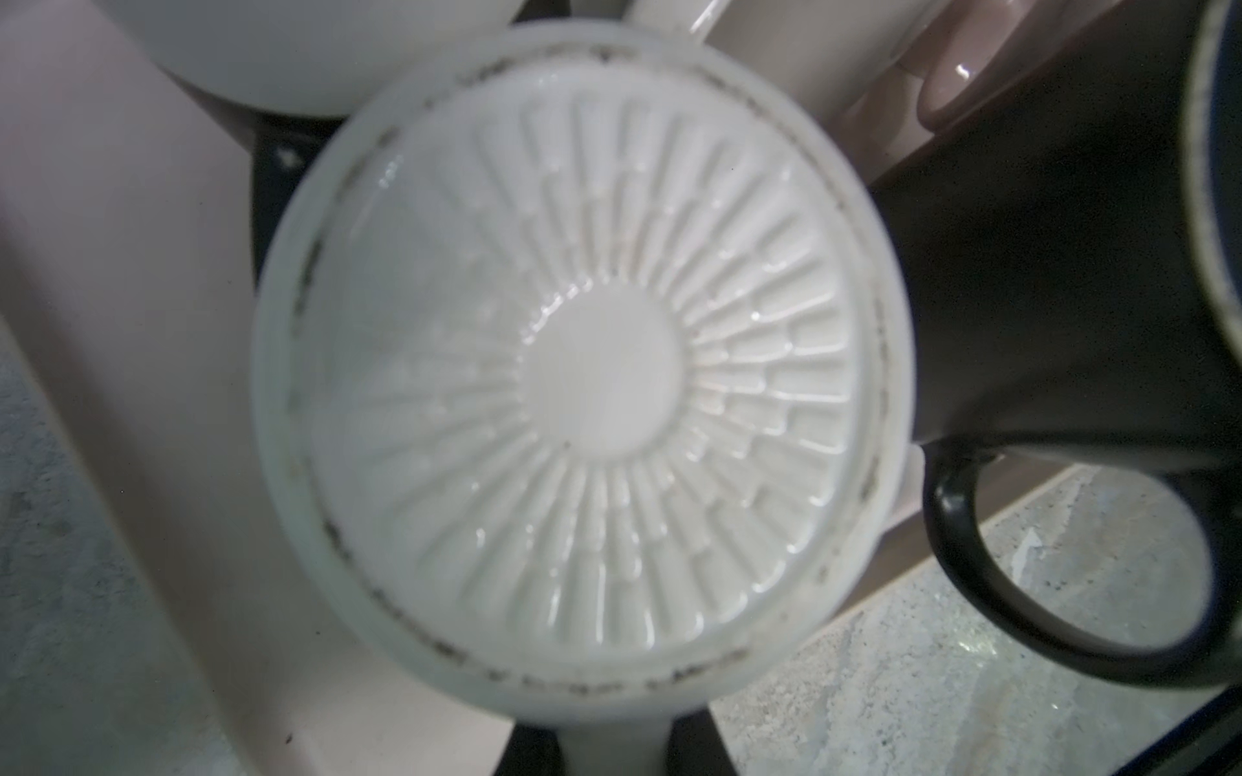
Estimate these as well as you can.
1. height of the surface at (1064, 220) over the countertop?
Roughly 8.3 centimeters
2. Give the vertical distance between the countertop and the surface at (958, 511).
Roughly 3.0 centimeters
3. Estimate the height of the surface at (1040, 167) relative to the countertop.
Roughly 8.0 centimeters
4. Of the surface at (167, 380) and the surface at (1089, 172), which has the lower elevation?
The surface at (167, 380)
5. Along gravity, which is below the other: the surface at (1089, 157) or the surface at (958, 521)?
The surface at (958, 521)
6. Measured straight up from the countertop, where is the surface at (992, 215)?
Roughly 7.2 centimeters
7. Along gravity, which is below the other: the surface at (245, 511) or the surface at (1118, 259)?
The surface at (245, 511)
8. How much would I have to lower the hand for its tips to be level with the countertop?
Roughly 5.1 centimeters
